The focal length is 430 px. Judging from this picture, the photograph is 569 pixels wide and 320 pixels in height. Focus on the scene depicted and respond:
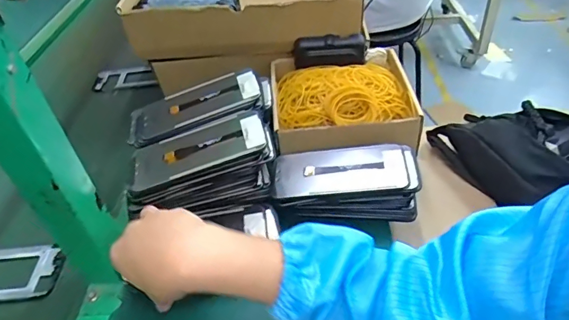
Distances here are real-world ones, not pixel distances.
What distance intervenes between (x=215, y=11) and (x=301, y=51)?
13.8 cm

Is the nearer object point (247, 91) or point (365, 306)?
point (365, 306)

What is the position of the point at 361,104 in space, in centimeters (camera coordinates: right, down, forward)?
(10.2, -7.3, 56.2)

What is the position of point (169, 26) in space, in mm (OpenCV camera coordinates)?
(-172, -200, 638)

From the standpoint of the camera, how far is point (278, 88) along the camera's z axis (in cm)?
65.5

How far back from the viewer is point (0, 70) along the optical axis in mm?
307

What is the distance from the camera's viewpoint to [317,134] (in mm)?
542

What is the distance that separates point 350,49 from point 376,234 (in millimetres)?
278

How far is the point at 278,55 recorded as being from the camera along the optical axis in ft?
2.238

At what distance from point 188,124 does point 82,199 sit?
0.158 meters

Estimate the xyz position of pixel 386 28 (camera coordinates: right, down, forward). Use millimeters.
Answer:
(375, -482, 1565)

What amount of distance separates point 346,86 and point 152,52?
318 millimetres

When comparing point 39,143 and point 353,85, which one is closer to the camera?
point 39,143

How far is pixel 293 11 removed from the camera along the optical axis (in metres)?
0.619

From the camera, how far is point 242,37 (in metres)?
0.652

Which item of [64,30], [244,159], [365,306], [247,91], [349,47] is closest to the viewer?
[365,306]

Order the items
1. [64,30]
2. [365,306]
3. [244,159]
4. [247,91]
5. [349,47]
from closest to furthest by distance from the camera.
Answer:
[365,306] → [244,159] → [247,91] → [349,47] → [64,30]

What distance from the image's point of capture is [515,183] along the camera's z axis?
557 millimetres

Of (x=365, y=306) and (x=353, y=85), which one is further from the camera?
(x=353, y=85)

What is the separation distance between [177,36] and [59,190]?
35.2cm

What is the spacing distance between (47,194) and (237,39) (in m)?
0.376

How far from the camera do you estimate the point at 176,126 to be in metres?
0.523

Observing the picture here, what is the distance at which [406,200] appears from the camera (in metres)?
0.494
